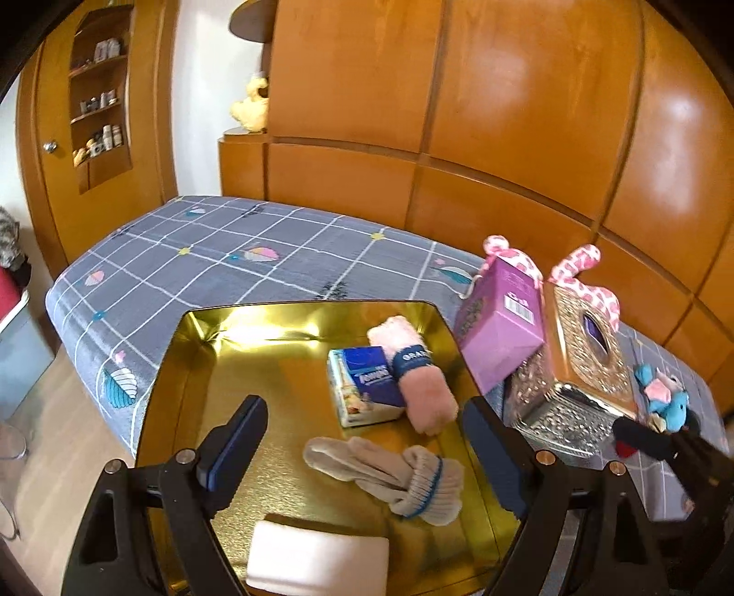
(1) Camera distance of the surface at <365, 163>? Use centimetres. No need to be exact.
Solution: 52 centimetres.
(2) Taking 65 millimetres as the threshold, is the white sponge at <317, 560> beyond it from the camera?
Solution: yep
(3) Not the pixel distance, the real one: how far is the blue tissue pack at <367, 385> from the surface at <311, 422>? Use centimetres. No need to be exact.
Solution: About 6 centimetres, straight-line.
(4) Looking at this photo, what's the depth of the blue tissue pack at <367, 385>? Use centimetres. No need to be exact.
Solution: Maybe 23 centimetres.
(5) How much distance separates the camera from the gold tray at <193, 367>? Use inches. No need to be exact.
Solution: Estimated at 10 inches.
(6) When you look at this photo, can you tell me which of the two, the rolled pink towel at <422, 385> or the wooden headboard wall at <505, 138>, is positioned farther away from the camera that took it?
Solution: I think the wooden headboard wall.
